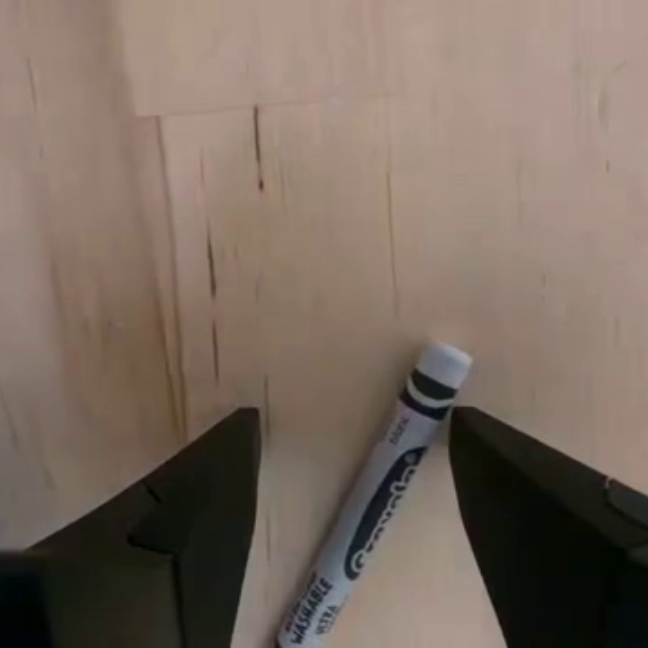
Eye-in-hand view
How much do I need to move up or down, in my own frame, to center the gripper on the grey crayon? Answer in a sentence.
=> The TCP, moving up or down in the tool frame to center on the grey crayon, needs to go 13 millimetres down.
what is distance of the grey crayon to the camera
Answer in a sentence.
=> Measured from the camera, the grey crayon is 108 millimetres away.
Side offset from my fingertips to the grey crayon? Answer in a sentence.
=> The lateral shift required before the jaws line up with the grey crayon is 4 millimetres right.
